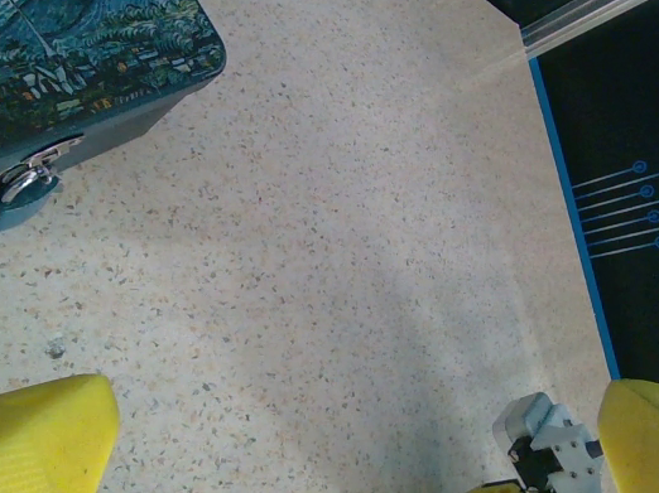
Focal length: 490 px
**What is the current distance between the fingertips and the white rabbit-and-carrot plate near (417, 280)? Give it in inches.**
Not visible.

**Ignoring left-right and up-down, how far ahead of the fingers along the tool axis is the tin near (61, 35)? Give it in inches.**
4.2

